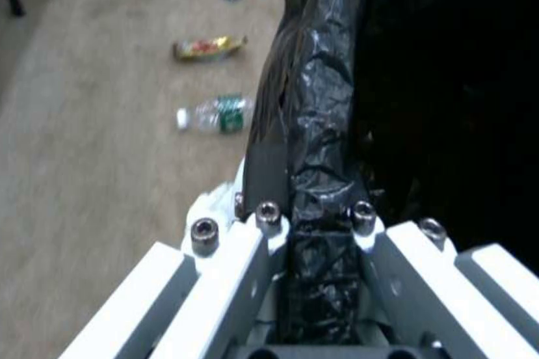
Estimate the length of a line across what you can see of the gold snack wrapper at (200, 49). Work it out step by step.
Actual span: about 18.8 cm
Endpoints: (174, 53), (244, 44)
Apparent span = sqrt((244 - 174)^2 + (53 - 44)^2) = 71 px
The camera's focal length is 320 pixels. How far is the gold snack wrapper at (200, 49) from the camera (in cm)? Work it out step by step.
Depth = focal length * actual span / apparent span = 320 * 18.8 / 71 = 84.7 cm
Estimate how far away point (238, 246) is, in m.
0.084
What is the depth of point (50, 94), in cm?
70.5
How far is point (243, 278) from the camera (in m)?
0.076
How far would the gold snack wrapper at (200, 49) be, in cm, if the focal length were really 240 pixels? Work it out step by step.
Depth = focal length * actual span / apparent span = 240 * 18.8 / 71 = 63.5 cm
